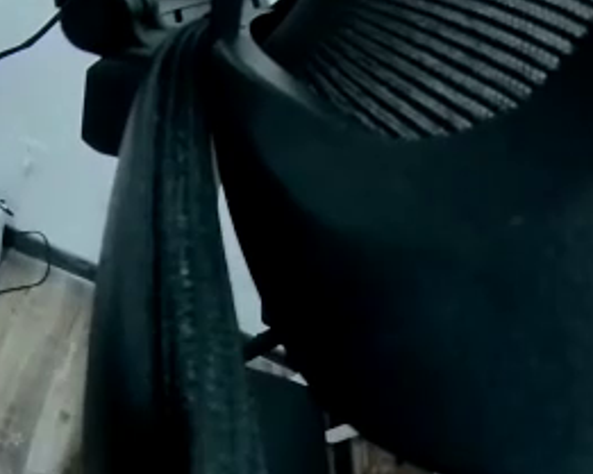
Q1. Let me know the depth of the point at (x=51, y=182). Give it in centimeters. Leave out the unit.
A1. 94.0

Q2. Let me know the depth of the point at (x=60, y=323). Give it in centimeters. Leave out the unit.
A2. 97.0

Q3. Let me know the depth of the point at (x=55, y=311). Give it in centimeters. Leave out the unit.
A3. 98.6

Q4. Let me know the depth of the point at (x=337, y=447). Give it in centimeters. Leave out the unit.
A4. 155.4

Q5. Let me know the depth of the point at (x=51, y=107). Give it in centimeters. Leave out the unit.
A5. 82.5

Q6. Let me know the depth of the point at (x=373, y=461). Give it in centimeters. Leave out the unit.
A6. 138.4

